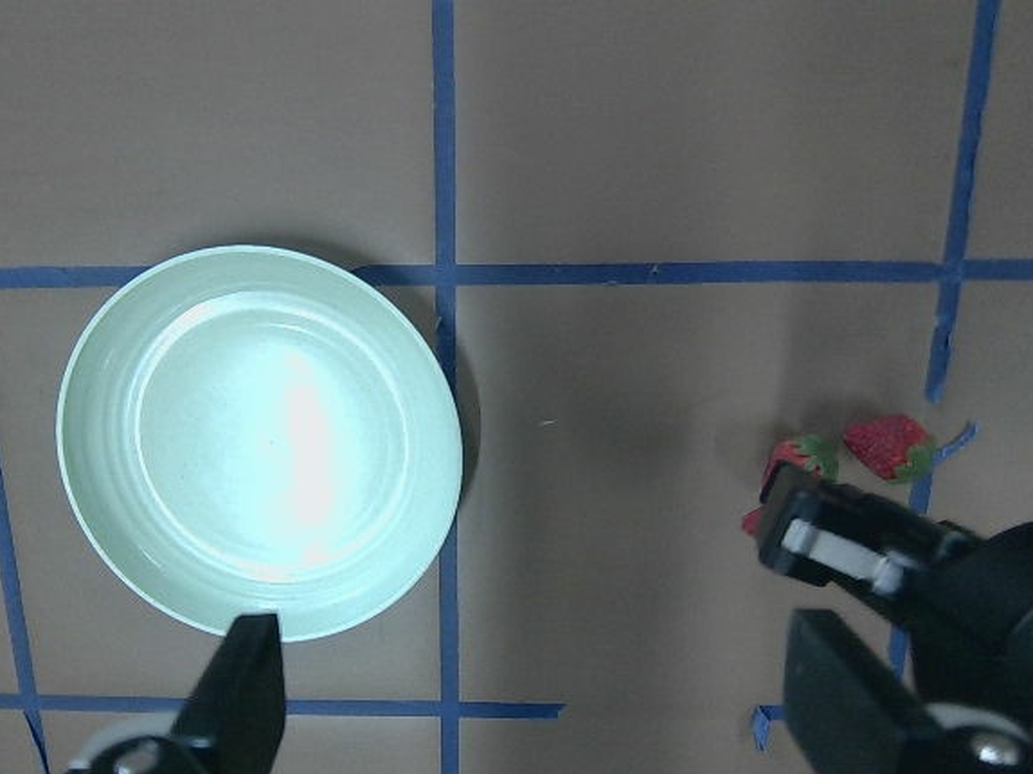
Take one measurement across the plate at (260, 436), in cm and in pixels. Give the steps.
Physical size ~ 19.5 cm
Opposite edges: (58, 443), (459, 443)
Size in pixels = 459 - 58 = 401 px
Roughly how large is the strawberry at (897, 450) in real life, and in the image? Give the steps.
Physical size ~ 3.3 cm
Opposite edges: (870, 423), (923, 476)
Size in pixels = sqrt((923 - 870)**2 + (476 - 423)**2) = 75 px
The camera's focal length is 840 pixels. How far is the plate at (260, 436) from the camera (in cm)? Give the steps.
Depth = focal length * physical size / size in pixels = 840 * 19.5 / 401 = 40.8 cm
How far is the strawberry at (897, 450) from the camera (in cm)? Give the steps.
Depth = focal length * physical size / size in pixels = 840 * 3.3 / 75 = 37.0 cm
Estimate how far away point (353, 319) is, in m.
0.397
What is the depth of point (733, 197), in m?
0.389
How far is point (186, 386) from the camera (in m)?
0.415
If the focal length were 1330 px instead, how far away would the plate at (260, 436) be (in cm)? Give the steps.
Depth = focal length * physical size / size in pixels = 1330 * 19.5 / 401 = 64.7 cm
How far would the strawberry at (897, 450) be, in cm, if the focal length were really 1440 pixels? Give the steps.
Depth = focal length * physical size / size in pixels = 1440 * 3.3 / 75 = 63.4 cm
